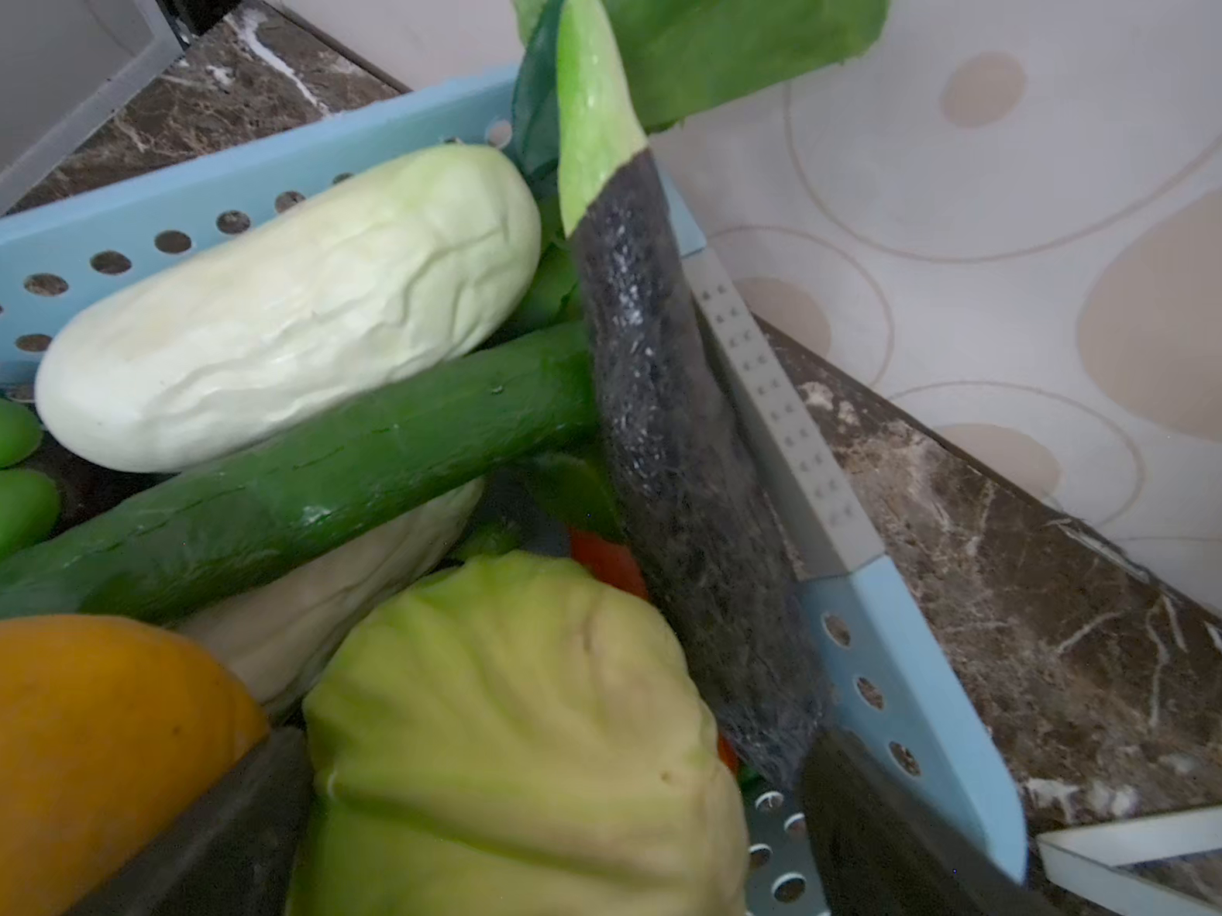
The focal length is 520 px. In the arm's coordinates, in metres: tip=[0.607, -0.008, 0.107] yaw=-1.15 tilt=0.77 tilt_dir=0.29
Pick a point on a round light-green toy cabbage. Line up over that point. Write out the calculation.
Round light-green toy cabbage: pixel (591, 734)
Where the gripper would land: (547, 766)
Offset right in the picture ~ 0.006 m
Offset up in the picture ~ 0.007 m
Picture right, in the arm's axes = (cos(yaw), sin(yaw)) = (cos(-1.15), sin(-1.15)) = (0.408, -0.913)
Picture up, in the arm's axes = (-sin(yaw), cos(yaw)) = (0.913, 0.408)
Move = offset right * picture right + offset up * picture up = 0.006 * (0.408, -0.913) + 0.007 * (0.913, 0.408) = (0.009, -0.003) m
New position = tip + move = (0.607, -0.008) + (0.009, -0.003) = (0.616, -0.011) m
Distance to move = sqrt(0.009**2 + (-0.003)**2) = 0.009 m
Lined up before the move (within 0.02 m)? 0.009 < 0.02, so yes
